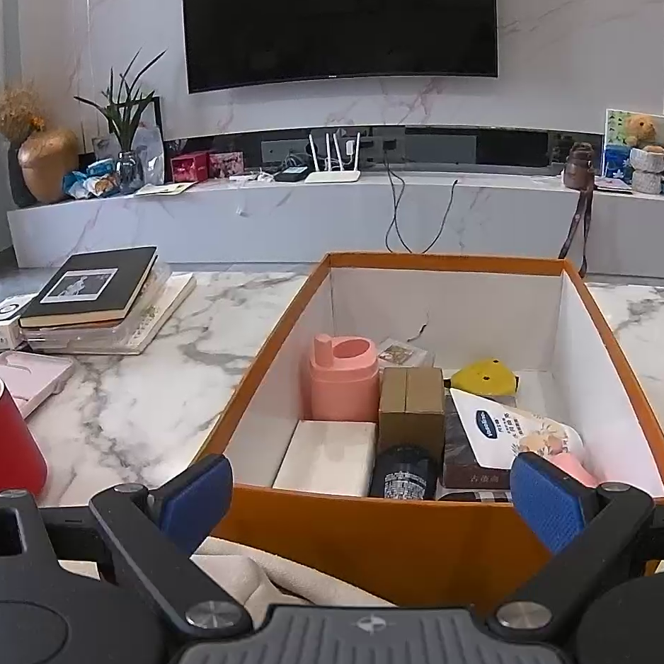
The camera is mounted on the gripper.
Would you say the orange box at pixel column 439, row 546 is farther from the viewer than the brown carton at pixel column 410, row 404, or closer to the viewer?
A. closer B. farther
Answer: A
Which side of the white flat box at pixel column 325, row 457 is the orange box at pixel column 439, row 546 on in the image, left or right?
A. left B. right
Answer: B
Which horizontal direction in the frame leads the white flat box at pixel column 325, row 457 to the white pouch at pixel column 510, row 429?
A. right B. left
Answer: A
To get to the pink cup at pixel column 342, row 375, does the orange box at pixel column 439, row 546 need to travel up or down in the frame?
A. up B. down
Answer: A
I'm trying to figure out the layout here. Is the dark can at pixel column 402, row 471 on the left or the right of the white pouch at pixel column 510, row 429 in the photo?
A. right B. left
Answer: B
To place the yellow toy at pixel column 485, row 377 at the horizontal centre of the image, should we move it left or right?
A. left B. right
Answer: A
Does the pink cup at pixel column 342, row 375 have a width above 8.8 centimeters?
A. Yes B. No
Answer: B
